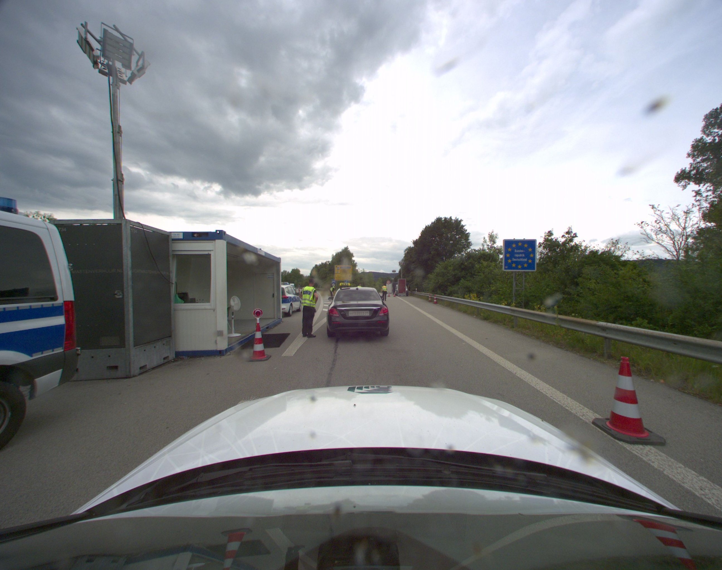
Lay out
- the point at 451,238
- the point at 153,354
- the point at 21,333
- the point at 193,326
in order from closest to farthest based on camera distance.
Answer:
1. the point at 21,333
2. the point at 153,354
3. the point at 193,326
4. the point at 451,238

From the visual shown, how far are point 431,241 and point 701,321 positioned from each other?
36334 millimetres

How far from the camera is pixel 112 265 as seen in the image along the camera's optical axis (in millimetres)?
4628

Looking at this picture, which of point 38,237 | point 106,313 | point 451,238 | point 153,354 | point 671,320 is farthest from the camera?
point 451,238

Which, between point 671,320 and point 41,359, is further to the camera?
point 671,320

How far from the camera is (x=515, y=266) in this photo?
12.8m

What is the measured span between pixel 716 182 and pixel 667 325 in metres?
4.83

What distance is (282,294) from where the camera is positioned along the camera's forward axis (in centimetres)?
1215

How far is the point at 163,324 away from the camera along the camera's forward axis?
216 inches

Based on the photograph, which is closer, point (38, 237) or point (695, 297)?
point (38, 237)

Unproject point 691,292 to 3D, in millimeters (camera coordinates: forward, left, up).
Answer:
(6129, -7386, -197)

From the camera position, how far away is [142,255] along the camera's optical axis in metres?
5.00

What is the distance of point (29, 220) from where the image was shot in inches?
114

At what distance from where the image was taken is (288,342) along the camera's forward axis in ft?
24.1

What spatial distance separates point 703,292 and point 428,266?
35213mm

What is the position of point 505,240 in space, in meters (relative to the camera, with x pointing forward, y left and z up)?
(12.86, -6.66, 2.03)

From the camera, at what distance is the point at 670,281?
747cm

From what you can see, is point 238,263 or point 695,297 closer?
point 695,297

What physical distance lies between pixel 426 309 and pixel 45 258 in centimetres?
1617

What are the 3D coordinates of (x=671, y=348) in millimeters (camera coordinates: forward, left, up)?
(4218, -4766, -999)

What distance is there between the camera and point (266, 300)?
39.3 ft

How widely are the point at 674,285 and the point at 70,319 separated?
1132 cm

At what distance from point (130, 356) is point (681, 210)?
1574 centimetres
